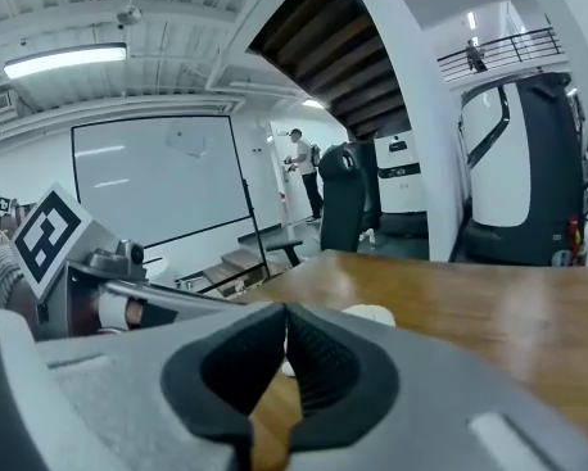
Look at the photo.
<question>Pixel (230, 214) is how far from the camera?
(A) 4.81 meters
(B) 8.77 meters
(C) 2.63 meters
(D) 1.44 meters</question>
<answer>(D) 1.44 meters</answer>
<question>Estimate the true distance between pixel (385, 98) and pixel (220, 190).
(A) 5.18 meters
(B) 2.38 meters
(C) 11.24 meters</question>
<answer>(B) 2.38 meters</answer>
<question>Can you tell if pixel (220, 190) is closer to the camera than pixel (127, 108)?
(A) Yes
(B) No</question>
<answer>(A) Yes</answer>
